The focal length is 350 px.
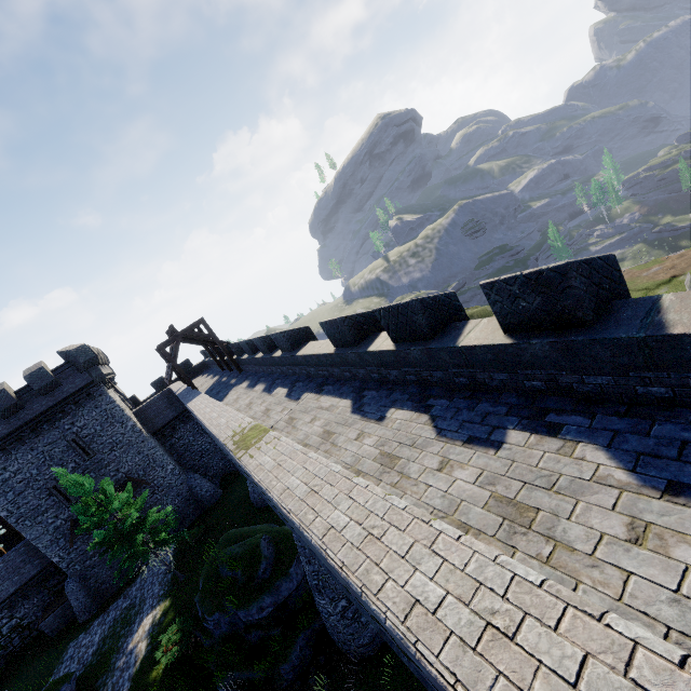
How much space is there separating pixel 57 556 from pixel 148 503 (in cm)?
638

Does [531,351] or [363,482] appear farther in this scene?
[531,351]

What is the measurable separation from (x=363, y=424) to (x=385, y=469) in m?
1.88

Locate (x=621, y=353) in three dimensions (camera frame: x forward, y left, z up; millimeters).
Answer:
(4246, -3390, -100)

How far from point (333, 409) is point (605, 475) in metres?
6.65

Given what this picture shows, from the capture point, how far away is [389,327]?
26.4 ft

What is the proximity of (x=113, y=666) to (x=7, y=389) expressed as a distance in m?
19.0

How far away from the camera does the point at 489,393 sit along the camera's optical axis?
21.0 ft

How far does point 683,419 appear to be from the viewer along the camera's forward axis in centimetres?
399

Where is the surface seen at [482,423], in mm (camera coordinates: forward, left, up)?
(5820, -2301, -1319)

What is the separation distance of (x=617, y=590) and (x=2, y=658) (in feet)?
141

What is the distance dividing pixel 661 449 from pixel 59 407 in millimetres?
33350

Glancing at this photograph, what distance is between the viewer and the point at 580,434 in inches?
180

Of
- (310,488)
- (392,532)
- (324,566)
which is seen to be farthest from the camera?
(324,566)

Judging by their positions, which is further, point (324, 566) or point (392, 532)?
point (324, 566)

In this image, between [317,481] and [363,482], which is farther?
[317,481]

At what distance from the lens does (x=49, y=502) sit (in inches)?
1006

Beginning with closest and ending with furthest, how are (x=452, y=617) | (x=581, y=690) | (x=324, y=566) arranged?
(x=581, y=690) → (x=452, y=617) → (x=324, y=566)

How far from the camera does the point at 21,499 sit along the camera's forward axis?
24812 mm

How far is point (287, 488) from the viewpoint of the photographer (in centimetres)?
543

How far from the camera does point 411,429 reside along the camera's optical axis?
22.3ft

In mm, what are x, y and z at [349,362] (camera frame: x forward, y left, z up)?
(10109, -111, -490)

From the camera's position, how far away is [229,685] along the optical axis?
46.6ft
